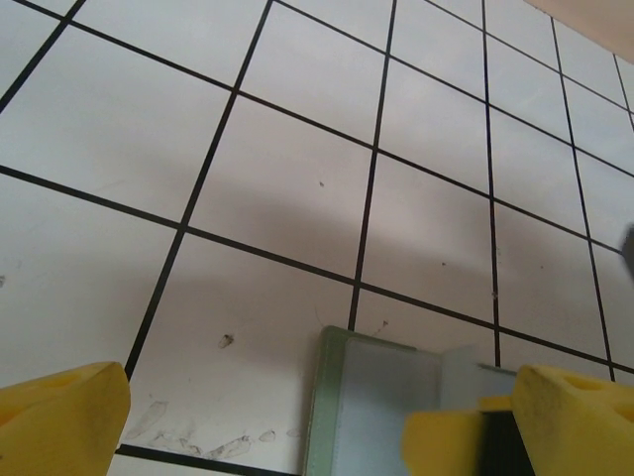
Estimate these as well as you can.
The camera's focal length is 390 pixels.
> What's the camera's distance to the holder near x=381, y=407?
20.0 cm
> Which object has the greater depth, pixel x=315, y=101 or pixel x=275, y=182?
pixel x=315, y=101
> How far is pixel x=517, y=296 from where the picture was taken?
26.5 cm
